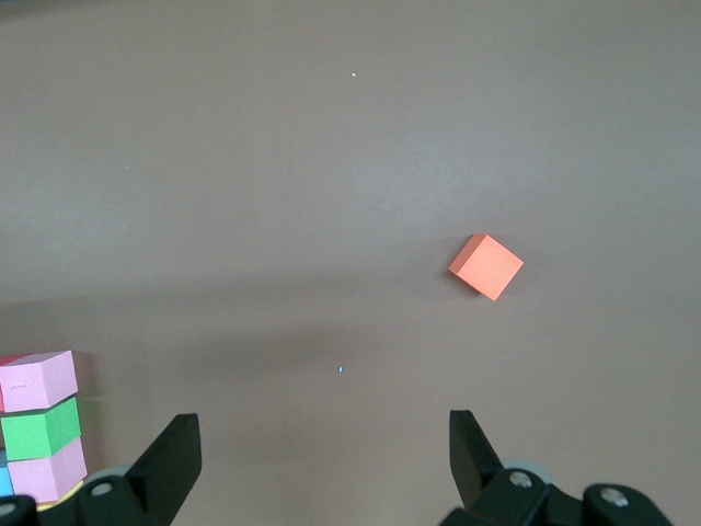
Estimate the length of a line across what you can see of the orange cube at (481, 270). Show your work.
Real span ~ 6.2 cm
Endpoints: (471, 285), (501, 244)
Span in pixels = sqrt((501 - 471)**2 + (285 - 244)**2) = 51 px
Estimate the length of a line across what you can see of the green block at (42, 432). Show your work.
Real span ~ 6.3 cm
Endpoints: (36, 410), (49, 456)
Span in pixels = sqrt((49 - 36)**2 + (456 - 410)**2) = 48 px
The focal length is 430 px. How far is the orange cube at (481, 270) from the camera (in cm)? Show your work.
Depth = focal length * real span / span in pixels = 430 * 6.2 / 51 = 52.3 cm
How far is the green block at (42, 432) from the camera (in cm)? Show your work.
Depth = focal length * real span / span in pixels = 430 * 6.3 / 48 = 56.4 cm
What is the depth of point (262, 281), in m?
0.597
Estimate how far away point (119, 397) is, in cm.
61.8
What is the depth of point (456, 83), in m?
0.566
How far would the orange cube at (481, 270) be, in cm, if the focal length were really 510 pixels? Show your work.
Depth = focal length * real span / span in pixels = 510 * 6.2 / 51 = 62.0 cm
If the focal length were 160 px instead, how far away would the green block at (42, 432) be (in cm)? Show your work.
Depth = focal length * real span / span in pixels = 160 * 6.3 / 48 = 21.0 cm
